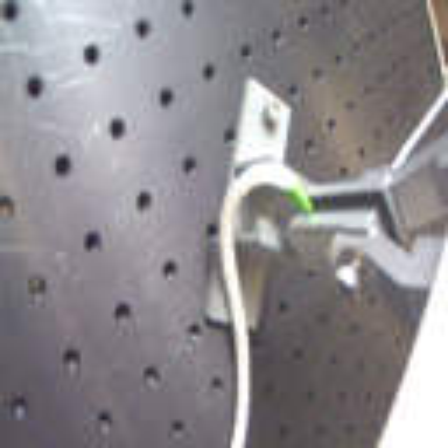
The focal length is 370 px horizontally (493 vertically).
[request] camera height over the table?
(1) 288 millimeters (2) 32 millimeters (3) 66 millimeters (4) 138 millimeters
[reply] 4
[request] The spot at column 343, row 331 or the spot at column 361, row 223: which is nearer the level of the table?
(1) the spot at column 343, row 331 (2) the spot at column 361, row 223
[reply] 1
